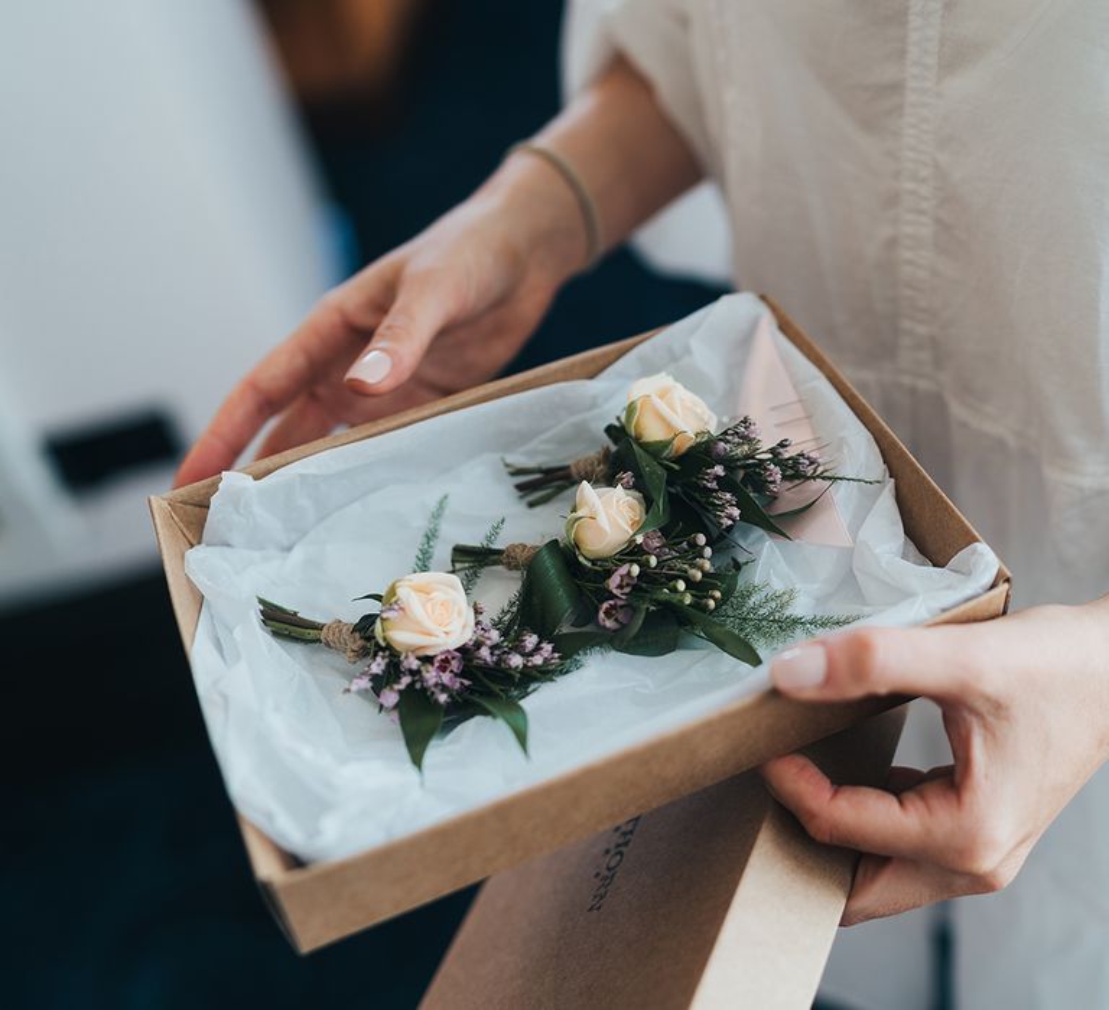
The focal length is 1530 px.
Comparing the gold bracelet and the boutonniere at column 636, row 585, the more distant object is the gold bracelet.
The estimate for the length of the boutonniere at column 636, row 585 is 13.4 centimeters.
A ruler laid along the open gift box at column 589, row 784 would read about 24.0 centimeters.
